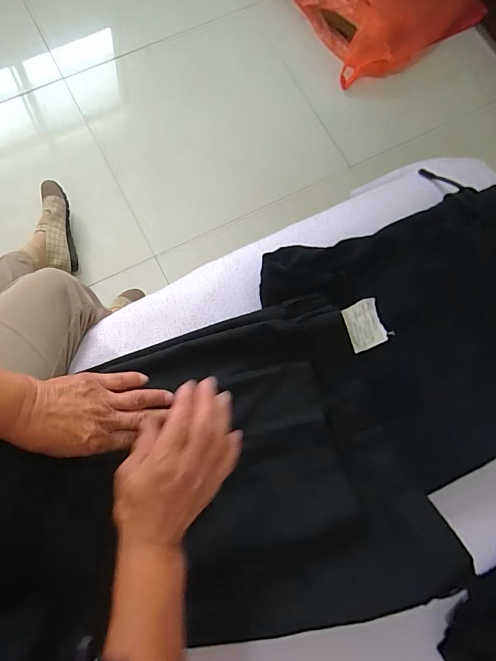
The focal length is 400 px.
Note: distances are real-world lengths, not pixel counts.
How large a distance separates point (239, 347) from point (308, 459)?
144 millimetres

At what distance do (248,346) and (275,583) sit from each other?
0.801 feet

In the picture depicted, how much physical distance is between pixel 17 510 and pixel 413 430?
1.397 feet

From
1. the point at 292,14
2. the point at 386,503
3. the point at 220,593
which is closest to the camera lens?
the point at 220,593

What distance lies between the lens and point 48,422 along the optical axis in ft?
1.09

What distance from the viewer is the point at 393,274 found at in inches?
20.55

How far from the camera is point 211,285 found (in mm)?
507

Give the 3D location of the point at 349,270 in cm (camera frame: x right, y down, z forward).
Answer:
(10.8, -7.2, 50.7)

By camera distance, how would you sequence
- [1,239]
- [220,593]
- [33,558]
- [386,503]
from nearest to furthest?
[33,558] < [220,593] < [386,503] < [1,239]

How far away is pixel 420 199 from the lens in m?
0.57

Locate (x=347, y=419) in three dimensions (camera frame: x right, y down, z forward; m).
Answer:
(0.099, 0.098, 0.482)

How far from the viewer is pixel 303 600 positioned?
0.43 metres

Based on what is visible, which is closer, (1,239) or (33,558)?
(33,558)

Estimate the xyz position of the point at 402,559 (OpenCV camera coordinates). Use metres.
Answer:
(0.141, 0.227, 0.448)

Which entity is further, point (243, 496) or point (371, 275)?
point (371, 275)

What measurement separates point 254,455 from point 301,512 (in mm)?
75

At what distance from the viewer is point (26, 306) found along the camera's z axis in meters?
0.41

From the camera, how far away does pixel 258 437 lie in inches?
17.99

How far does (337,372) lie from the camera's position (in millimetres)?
485

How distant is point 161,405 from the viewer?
1.327ft

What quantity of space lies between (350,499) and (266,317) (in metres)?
0.21

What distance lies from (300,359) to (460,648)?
0.33 metres

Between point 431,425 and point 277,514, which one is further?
point 431,425
